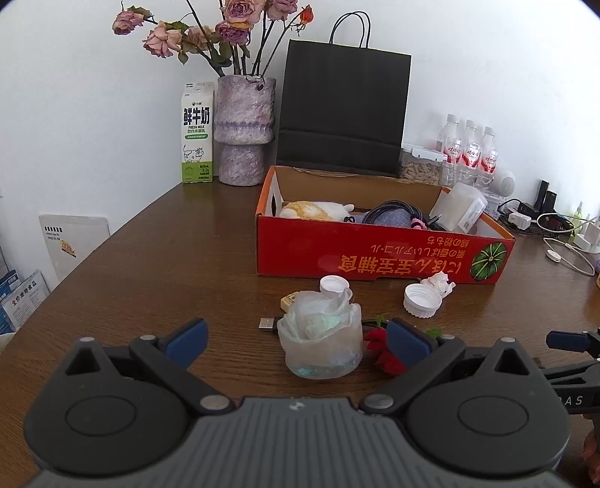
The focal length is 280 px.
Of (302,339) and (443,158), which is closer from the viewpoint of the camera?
(302,339)

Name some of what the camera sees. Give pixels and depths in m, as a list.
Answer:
- crumpled plastic cup [321,338]: 0.167 m

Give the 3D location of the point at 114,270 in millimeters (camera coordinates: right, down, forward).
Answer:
(-220, 22, 284)

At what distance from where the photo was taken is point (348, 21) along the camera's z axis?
48.4 centimetres

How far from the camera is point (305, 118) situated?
1.701ft

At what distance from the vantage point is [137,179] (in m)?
0.702

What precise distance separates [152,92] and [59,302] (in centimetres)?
61.2

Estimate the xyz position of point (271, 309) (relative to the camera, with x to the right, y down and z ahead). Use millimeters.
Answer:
(-24, 54, 257)

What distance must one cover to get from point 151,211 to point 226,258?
220 millimetres

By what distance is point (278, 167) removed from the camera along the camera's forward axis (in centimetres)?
46.1

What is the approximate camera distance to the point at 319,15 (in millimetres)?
482

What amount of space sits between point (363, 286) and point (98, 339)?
0.272m

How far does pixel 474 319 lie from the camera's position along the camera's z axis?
25.5cm

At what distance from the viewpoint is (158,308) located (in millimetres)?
241

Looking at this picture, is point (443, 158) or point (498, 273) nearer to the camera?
point (498, 273)

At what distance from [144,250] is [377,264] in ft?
0.947

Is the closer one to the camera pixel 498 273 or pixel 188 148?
pixel 498 273

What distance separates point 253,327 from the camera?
0.770ft
